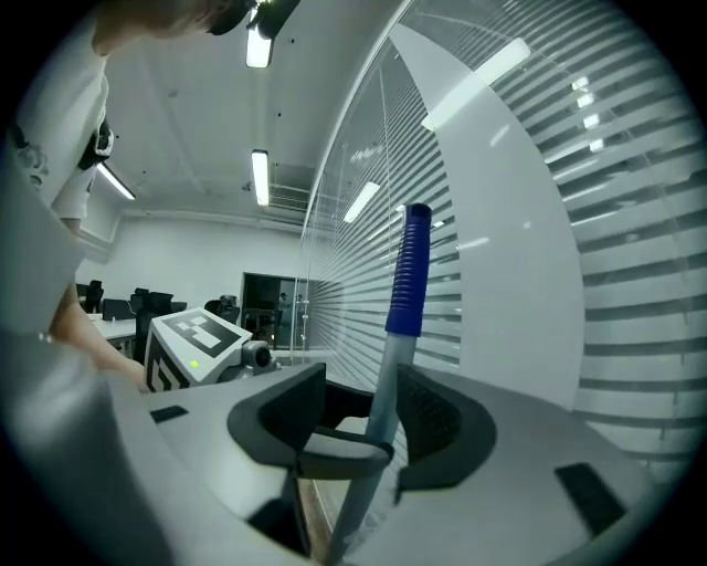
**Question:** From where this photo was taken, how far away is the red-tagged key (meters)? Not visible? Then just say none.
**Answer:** none

**Question:** Give a pixel on the blue grip, and its distance along the optical axis in meters. Not visible? Then just say none.
**Answer:** x=411, y=271, 0.138 m

